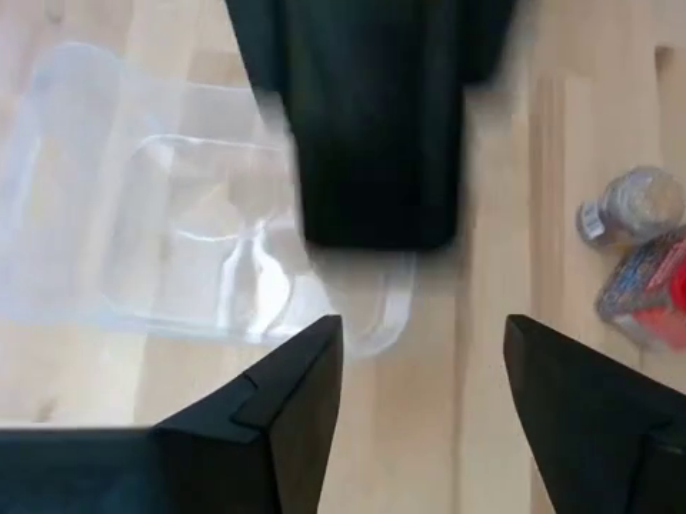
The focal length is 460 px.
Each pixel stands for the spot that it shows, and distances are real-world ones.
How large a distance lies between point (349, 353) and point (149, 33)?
263 mm

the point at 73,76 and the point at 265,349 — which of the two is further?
the point at 73,76

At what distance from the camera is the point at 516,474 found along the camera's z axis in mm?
263

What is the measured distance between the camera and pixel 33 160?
31.7 centimetres

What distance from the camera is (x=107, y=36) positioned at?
0.336 m

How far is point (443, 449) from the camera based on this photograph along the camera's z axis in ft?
0.880

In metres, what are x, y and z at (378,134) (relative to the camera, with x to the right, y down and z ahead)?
(0.006, -0.020, 0.076)

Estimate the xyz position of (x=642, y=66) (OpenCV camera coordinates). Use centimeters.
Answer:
(21.7, -13.9, 31.9)

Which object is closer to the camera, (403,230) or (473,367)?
(403,230)

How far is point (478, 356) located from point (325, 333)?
20.9 centimetres

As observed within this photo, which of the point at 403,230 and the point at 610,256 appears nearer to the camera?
the point at 403,230

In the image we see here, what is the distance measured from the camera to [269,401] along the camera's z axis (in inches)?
2.64

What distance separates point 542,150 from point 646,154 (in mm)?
74

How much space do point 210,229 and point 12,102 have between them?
164 millimetres

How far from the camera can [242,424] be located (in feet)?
0.200

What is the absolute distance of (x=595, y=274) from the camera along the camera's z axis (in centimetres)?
28.8

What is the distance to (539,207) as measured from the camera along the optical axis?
299 millimetres
